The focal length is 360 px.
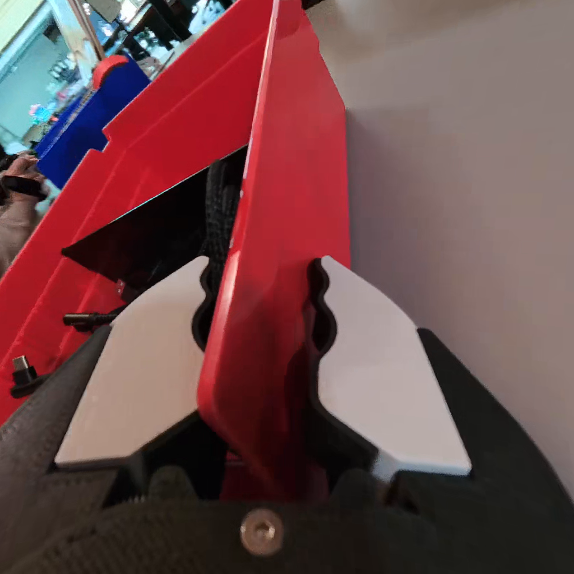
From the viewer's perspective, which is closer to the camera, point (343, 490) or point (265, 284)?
point (343, 490)

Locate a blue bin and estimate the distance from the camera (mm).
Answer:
(94, 115), 663 mm

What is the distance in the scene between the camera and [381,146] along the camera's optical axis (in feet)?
0.785

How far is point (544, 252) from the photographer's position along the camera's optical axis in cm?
14.7

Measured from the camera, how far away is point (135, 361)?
0.266ft

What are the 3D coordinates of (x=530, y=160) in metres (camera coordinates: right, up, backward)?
(0.109, 0.057, -0.171)

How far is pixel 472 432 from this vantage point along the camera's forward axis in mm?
72

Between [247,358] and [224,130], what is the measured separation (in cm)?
27.7

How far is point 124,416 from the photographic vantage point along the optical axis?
0.226ft

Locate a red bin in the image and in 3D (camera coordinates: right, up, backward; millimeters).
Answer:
[282, 205], at (-3, 29, -127)

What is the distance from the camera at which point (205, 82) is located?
28.5 centimetres

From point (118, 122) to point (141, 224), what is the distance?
15.3 centimetres

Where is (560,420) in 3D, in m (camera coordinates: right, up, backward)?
(0.084, -0.041, -0.120)

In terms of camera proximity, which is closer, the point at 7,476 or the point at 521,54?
the point at 7,476

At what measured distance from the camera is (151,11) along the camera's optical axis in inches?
133.61

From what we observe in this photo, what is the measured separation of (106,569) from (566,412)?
0.433ft

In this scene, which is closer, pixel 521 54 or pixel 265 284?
pixel 265 284

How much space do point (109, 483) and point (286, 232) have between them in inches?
3.53

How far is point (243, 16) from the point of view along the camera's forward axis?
0.809 ft
